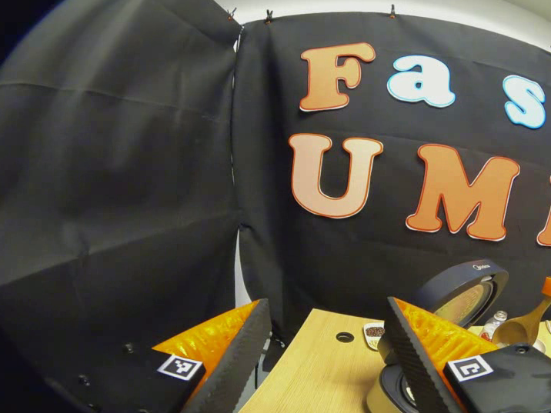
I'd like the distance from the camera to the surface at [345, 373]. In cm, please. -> Depth: 47.3 centimeters.
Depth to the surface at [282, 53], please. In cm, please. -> Roughly 81.6 centimeters.
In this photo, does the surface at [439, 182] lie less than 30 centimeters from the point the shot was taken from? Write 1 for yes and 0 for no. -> 0
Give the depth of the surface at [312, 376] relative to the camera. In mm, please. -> Maybe 471 millimeters.
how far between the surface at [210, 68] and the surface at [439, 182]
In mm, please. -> The distance is about 909 millimeters.
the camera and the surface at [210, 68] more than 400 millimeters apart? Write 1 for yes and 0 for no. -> 1
